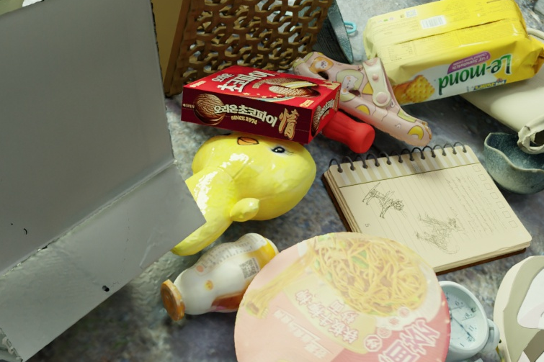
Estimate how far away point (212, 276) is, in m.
0.577
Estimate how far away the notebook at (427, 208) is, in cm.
78.8
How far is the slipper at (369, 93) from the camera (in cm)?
83.3
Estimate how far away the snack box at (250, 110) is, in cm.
72.1
